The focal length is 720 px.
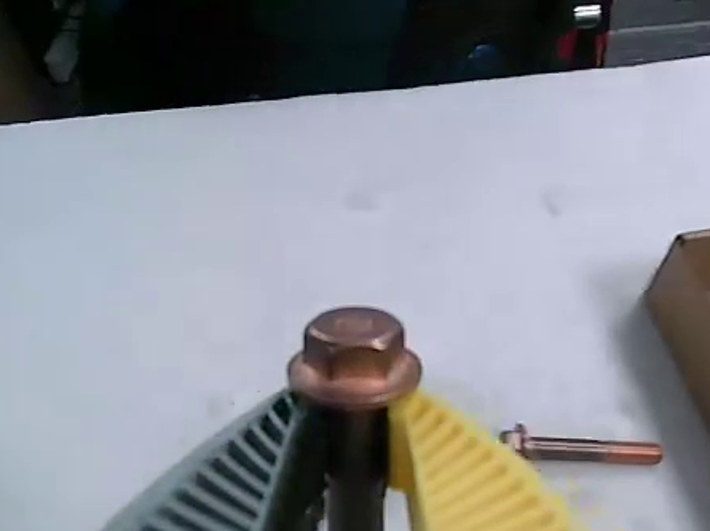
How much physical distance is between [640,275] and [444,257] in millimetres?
106

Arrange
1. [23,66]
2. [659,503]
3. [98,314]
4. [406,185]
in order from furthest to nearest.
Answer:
[23,66] > [406,185] > [98,314] > [659,503]

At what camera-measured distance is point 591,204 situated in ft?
1.354

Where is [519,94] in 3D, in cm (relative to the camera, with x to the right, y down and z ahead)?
(11.0, -11.4, 47.2)

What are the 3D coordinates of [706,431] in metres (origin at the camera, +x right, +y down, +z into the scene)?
(0.162, 0.077, 0.329)

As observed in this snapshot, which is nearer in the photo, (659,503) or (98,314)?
(659,503)

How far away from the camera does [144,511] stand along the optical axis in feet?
0.295

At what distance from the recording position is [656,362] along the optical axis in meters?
0.351

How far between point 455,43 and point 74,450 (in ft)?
1.670

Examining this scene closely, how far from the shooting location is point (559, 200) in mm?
415

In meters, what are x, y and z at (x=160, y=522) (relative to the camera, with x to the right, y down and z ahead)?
(-0.023, 0.030, 0.088)

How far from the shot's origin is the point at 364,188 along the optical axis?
42.1 centimetres

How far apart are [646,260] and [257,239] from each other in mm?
214

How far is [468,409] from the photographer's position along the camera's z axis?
0.335 meters

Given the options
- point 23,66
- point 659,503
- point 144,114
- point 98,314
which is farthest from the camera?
point 23,66

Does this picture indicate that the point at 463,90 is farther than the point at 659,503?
Yes

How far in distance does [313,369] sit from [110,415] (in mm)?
255

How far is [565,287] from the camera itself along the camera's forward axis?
1.238 ft

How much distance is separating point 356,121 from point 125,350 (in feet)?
0.658

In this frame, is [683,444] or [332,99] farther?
[332,99]

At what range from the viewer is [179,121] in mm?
461

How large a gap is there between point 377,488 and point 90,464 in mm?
242

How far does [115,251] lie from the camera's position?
0.396m
